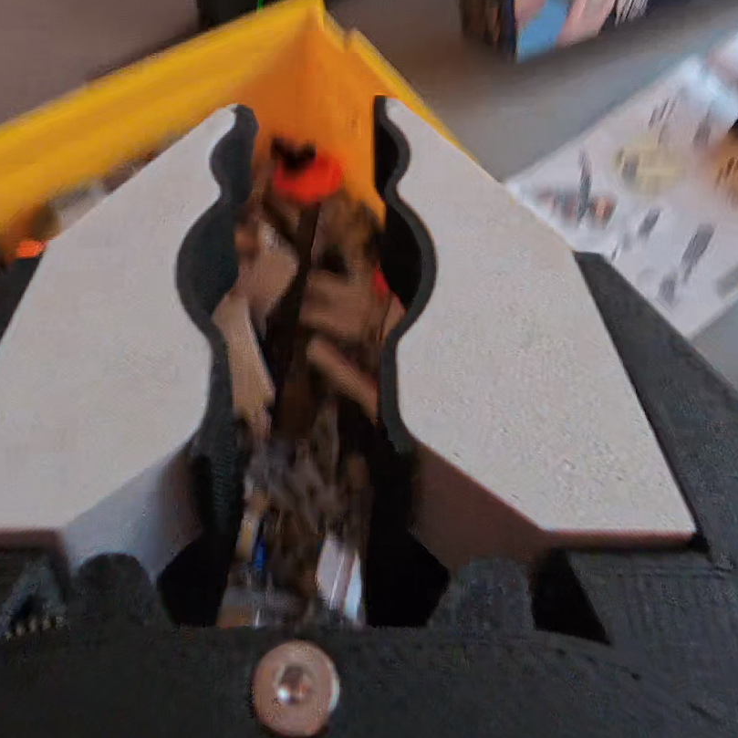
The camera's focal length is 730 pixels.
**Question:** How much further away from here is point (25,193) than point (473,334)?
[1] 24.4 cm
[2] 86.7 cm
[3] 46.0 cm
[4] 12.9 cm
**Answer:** 1

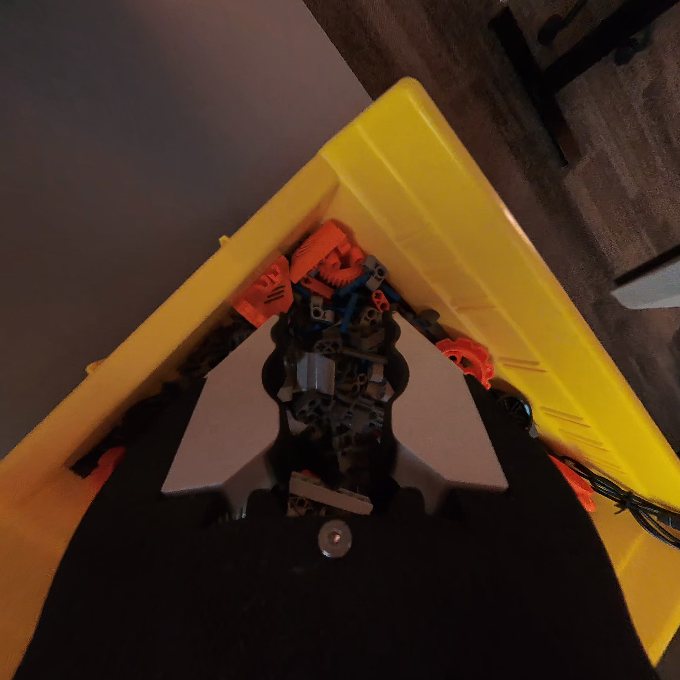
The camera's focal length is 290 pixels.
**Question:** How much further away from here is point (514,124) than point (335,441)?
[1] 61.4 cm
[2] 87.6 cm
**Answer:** 2

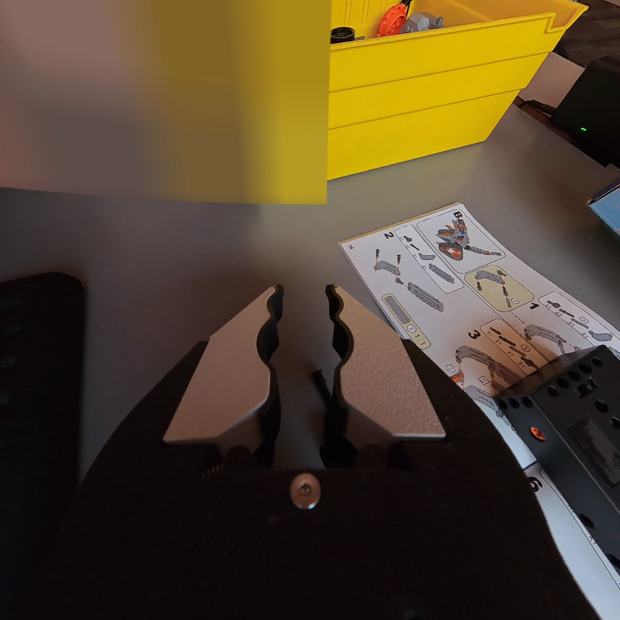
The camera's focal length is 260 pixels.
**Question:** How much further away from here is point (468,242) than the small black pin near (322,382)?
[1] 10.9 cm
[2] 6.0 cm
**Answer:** 2

